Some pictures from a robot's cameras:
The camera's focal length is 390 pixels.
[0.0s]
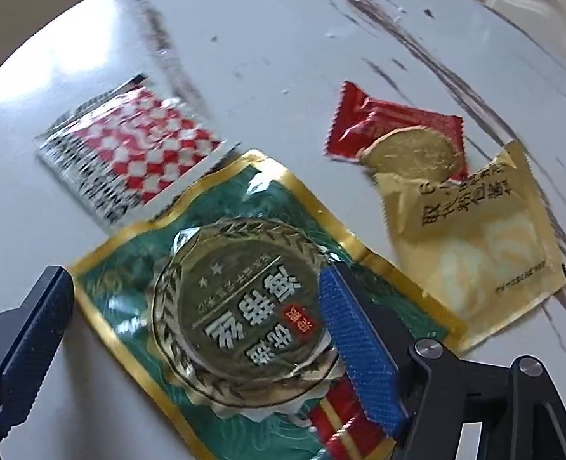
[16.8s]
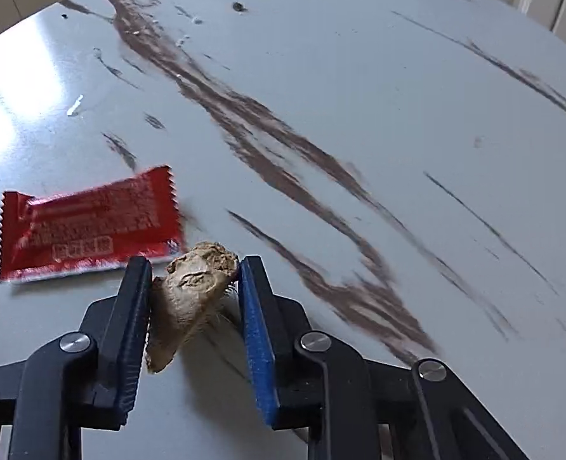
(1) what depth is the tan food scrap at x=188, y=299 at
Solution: 4.6 inches.
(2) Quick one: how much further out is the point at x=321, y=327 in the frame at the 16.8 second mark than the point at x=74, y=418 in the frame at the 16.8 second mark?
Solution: 3.0 inches.
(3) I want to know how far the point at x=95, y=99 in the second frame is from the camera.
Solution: 7.4 inches.
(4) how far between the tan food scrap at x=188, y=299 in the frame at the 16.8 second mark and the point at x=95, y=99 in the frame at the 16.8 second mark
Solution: 5.4 inches.
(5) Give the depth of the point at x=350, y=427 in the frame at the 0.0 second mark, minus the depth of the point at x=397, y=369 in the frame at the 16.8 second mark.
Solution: 1.2 inches.
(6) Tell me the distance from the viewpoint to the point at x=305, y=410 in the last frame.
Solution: 3.0 inches.
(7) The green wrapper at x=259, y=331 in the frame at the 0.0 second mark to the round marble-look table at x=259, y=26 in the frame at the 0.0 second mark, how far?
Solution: 7.3 inches.
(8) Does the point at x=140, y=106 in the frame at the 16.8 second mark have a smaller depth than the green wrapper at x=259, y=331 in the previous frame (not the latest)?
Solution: No.
